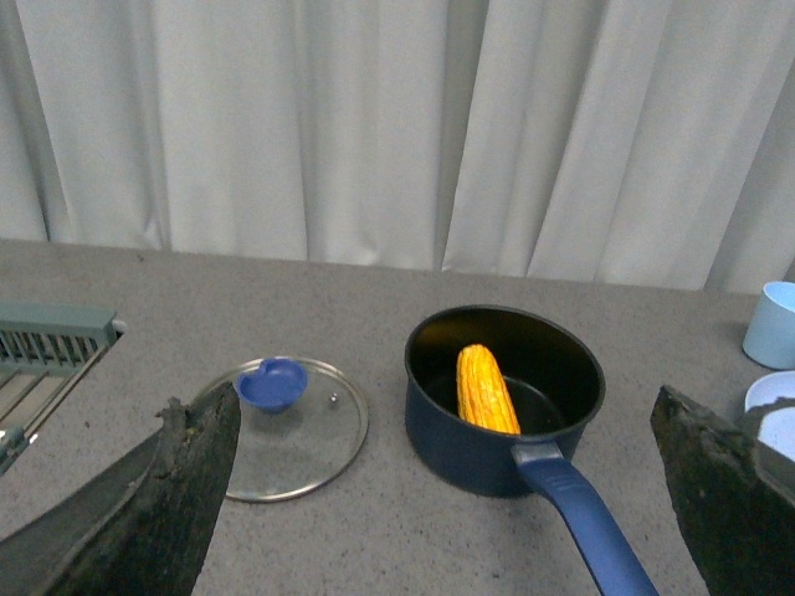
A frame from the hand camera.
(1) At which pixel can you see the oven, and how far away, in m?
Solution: I can't find the oven in this picture.
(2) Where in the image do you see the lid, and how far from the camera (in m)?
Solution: x=292, y=428, 0.458m
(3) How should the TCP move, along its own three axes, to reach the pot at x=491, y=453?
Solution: Right 0.062m; down 0.211m; forward 0.187m
